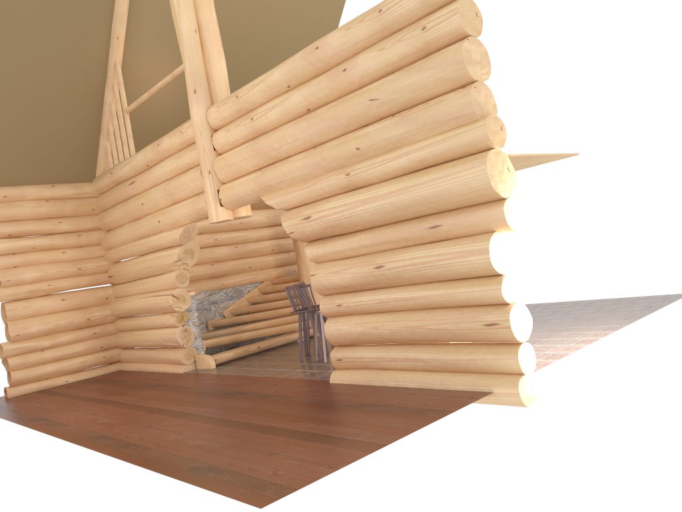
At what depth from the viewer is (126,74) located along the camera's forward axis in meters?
12.8

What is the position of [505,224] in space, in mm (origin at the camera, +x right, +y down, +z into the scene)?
(1671, -321, 5986)

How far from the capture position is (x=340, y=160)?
24.6ft

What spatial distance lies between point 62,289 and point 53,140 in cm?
324

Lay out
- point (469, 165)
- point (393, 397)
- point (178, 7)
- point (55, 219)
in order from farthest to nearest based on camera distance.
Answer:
point (55, 219) → point (178, 7) → point (393, 397) → point (469, 165)

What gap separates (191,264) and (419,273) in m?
6.09

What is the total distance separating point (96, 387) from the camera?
37.6 ft

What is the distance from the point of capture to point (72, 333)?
42.9ft

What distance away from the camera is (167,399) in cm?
894

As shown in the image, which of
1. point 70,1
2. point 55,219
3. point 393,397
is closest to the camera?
point 393,397

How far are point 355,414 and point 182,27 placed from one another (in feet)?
23.2

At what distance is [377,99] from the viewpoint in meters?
6.89

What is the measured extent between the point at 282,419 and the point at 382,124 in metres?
3.56

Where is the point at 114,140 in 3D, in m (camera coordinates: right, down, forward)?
(-5.02, -2.56, 13.07)

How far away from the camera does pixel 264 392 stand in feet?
26.8

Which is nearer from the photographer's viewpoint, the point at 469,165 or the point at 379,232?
the point at 469,165

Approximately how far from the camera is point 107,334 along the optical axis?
535 inches

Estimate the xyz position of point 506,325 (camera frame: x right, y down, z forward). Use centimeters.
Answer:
(167, 69, 595)

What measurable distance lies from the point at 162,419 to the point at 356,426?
3.08m

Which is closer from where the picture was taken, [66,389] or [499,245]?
[499,245]

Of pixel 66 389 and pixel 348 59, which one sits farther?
pixel 66 389

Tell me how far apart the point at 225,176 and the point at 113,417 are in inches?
158

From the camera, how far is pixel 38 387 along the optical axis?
12474 millimetres
